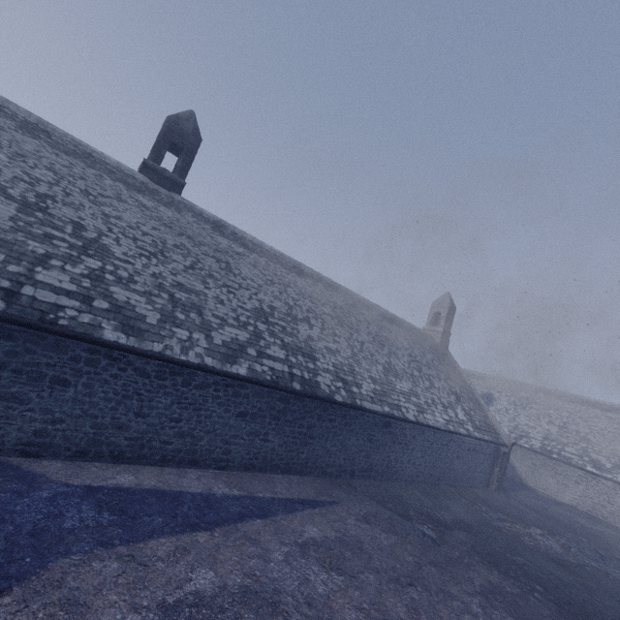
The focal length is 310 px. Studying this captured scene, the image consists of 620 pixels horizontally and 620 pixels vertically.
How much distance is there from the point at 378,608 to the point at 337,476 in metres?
6.32

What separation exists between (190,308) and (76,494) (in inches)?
211

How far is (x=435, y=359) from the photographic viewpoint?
22297mm

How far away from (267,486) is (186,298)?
6410mm

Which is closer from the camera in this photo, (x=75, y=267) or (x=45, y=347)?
(x=45, y=347)

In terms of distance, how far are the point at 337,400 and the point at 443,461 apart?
9.00 metres

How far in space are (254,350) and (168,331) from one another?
9.43 feet

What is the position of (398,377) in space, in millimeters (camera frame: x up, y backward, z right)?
(-3577, -16469, 4709)

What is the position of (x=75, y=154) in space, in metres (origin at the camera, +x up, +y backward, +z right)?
(5.83, -11.62, -8.80)

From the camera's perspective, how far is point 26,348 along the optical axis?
6.70m

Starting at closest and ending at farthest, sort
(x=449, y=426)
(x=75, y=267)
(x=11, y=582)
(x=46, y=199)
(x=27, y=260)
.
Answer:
(x=11, y=582), (x=27, y=260), (x=75, y=267), (x=46, y=199), (x=449, y=426)

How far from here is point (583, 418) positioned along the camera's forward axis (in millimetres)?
27766

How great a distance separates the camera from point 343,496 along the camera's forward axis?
34.8 ft

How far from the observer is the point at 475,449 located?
60.2 feet

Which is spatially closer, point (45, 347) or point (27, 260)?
point (45, 347)

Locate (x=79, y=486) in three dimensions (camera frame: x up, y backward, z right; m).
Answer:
(-3.70, -6.48, -4.81)

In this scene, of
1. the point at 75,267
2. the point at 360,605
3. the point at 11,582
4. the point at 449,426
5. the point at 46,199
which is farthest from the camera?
the point at 449,426

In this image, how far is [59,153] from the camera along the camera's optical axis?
11.0 meters

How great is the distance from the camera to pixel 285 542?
6996 millimetres

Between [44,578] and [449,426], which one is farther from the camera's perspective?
[449,426]

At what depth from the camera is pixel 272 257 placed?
1673cm

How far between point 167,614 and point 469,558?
887cm

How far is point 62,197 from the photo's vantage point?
9.63 metres
